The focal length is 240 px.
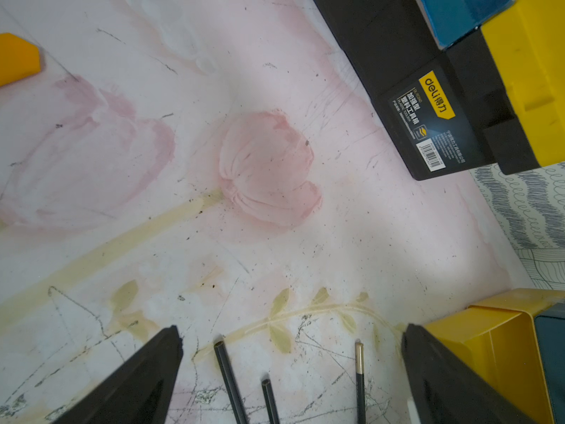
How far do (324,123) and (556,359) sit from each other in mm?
377

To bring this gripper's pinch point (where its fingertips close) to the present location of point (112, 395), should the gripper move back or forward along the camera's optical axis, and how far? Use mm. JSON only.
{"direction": "back", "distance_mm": 30}

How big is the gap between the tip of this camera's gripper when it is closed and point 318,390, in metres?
0.158

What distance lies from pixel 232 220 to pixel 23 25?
0.575 ft

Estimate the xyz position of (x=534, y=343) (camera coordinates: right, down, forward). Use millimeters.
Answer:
(314, 153, 285)

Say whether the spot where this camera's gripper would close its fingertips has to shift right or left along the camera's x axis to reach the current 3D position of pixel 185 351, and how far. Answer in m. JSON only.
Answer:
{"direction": "left", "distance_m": 0.071}

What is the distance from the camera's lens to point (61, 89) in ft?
0.522

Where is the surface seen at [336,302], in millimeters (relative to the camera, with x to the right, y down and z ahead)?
(55, 85, 240)

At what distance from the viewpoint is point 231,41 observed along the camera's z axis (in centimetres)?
22.7

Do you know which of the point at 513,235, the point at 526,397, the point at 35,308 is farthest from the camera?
the point at 513,235

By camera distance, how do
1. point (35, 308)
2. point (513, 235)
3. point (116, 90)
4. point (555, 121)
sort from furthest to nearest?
point (513, 235), point (555, 121), point (116, 90), point (35, 308)

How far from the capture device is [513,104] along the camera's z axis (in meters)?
0.209

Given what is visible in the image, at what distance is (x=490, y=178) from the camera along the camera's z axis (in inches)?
18.28

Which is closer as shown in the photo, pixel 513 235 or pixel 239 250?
pixel 239 250

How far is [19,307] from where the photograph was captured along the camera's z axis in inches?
5.35

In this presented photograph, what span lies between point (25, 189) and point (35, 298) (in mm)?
59

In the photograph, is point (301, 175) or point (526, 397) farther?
point (526, 397)

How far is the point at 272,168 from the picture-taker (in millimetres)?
228

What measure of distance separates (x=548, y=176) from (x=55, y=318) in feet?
2.206

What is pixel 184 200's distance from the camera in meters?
0.185

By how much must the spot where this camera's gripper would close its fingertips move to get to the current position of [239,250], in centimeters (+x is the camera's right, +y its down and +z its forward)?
(-3.9, -1.9, 10.4)

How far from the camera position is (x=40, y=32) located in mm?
158

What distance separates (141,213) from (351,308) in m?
0.209

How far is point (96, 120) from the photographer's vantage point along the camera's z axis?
166 millimetres

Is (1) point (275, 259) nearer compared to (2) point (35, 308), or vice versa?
(2) point (35, 308)

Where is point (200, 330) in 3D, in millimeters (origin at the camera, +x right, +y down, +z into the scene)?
(-59, 80, 177)

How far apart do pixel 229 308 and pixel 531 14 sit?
322 mm
